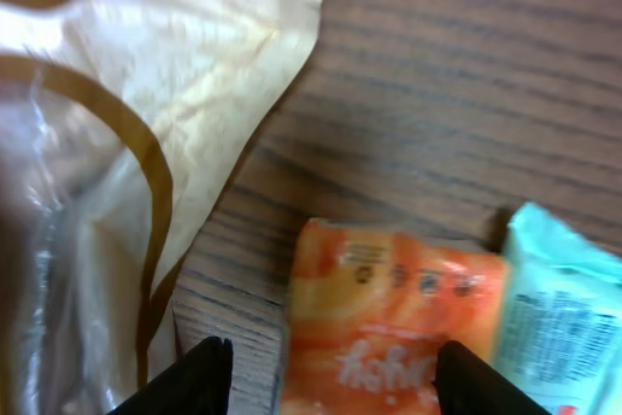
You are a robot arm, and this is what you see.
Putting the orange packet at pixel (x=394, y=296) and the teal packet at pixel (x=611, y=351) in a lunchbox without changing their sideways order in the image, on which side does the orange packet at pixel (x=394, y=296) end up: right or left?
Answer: left
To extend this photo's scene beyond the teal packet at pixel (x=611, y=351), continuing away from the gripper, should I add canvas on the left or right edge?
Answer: right
